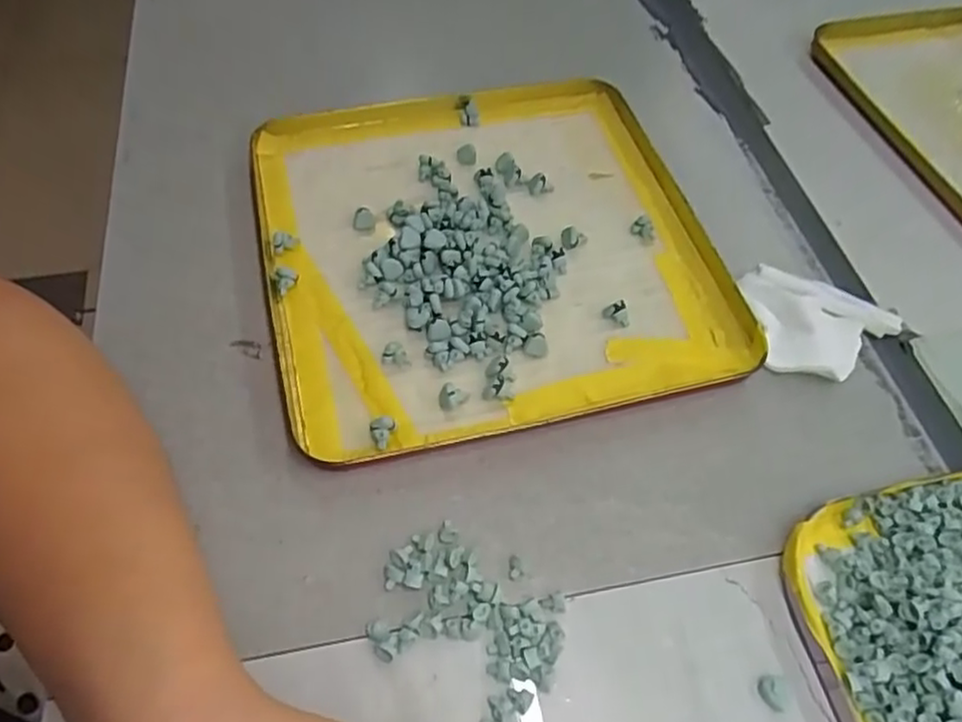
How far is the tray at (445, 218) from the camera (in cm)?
38.9
